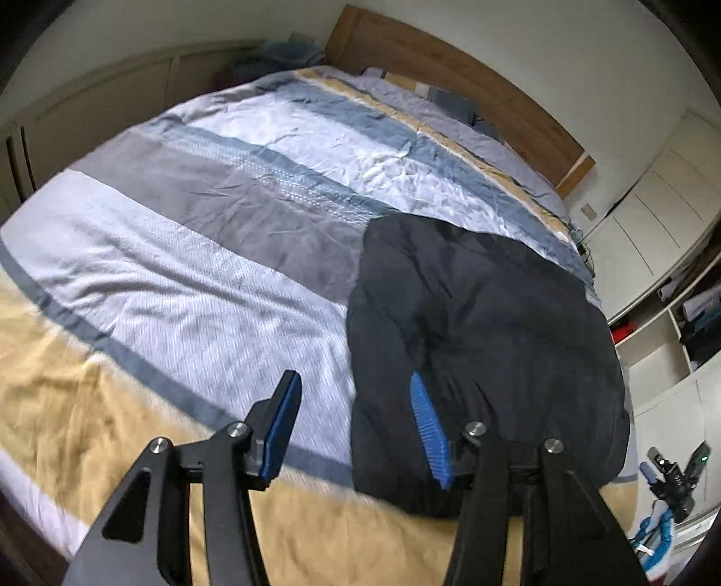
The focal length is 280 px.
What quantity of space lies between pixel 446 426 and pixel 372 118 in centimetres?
97.1

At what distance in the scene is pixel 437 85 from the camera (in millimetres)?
1155

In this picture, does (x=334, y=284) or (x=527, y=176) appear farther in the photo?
(x=527, y=176)

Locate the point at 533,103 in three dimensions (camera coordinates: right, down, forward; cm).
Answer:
(103.8, -118.2, 106.1)

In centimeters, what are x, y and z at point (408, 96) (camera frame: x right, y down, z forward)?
(24.7, -100.5, 105.3)

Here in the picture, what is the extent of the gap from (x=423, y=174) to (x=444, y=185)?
68 mm

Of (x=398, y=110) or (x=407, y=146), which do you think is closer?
(x=407, y=146)

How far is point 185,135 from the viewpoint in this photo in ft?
1.27

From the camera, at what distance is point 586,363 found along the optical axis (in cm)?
19.8

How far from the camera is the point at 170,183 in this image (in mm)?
313

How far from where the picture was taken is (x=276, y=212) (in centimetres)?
36.6

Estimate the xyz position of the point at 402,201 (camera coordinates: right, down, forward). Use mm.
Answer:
(90, -208, 530)

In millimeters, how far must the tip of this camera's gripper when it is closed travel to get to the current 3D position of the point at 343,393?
147

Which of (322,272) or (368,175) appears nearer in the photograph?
(322,272)

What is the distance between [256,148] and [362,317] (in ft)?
1.37

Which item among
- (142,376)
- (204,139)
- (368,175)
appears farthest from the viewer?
(368,175)

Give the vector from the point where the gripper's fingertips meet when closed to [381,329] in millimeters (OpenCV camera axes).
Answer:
(19, -14, 87)

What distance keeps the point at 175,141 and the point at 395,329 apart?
0.52 m

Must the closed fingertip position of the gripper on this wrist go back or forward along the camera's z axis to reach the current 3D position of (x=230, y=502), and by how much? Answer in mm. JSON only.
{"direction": "back", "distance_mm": 85}

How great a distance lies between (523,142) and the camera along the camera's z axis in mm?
1262

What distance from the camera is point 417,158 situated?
0.71m

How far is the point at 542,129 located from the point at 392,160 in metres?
1.37

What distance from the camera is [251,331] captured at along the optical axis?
0.26 metres

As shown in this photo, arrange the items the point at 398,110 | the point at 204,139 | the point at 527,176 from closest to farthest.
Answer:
the point at 204,139 → the point at 398,110 → the point at 527,176

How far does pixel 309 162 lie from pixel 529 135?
155.7 cm

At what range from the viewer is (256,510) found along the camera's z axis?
174 mm

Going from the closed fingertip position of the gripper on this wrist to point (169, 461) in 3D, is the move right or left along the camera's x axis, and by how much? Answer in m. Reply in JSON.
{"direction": "left", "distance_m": 0.052}
